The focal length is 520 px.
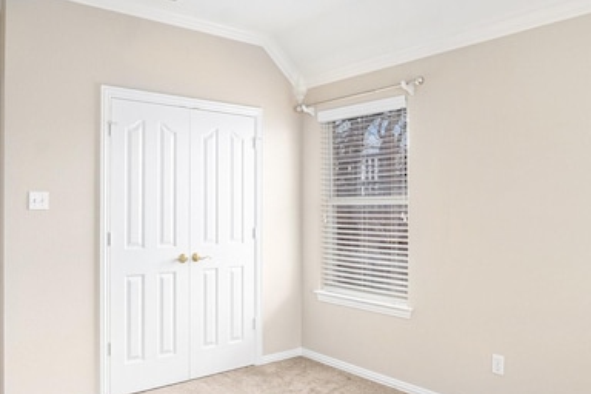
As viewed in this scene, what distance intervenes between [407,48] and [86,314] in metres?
2.84

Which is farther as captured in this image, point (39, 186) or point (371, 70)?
point (371, 70)

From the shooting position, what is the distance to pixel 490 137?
3.38 meters

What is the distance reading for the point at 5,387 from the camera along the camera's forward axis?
291cm

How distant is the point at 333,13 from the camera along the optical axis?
149 inches

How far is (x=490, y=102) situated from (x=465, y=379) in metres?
1.75

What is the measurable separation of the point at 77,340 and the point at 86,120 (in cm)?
143

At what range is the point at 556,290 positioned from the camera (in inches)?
122

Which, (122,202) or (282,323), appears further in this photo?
(282,323)

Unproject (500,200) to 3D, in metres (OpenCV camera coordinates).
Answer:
(1.22, 0.03, 3.33)

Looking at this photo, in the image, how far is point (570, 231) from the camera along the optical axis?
10.0 ft

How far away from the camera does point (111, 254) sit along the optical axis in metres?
3.37

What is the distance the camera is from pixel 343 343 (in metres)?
4.23

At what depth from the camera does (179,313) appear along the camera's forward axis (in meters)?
3.75

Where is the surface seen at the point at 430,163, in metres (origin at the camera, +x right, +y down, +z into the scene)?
(0.90, -0.22, 3.70)

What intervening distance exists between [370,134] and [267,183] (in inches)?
36.0

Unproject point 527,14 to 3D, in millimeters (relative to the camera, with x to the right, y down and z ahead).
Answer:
(1310, -1044, 3191)

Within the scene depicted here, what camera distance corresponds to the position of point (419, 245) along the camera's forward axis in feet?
12.3

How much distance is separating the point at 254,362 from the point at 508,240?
2138 millimetres

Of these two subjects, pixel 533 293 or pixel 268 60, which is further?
pixel 268 60

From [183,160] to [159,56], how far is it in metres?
0.77
